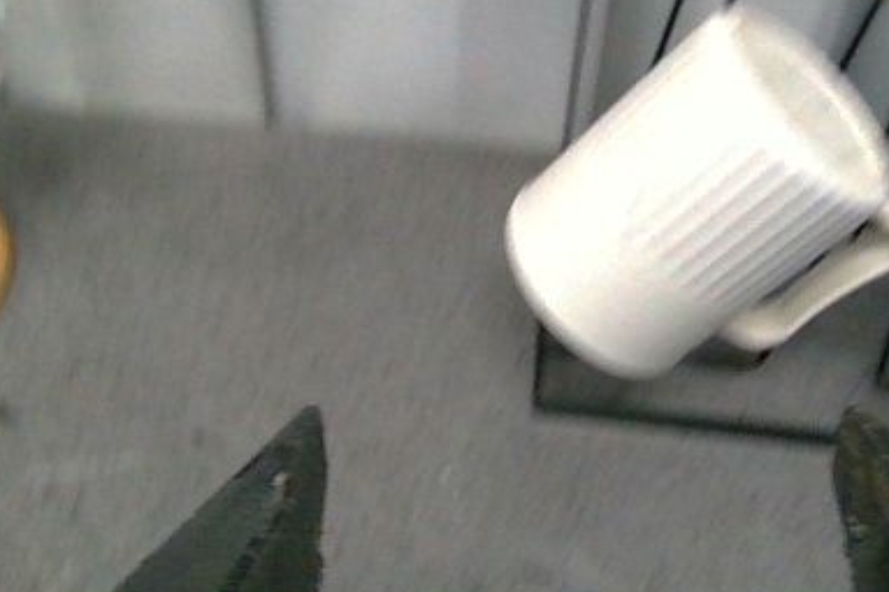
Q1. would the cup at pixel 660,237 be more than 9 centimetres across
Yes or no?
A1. Yes.

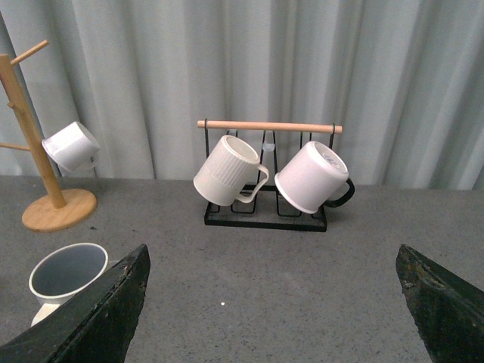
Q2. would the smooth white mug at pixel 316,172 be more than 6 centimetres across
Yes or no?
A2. Yes.

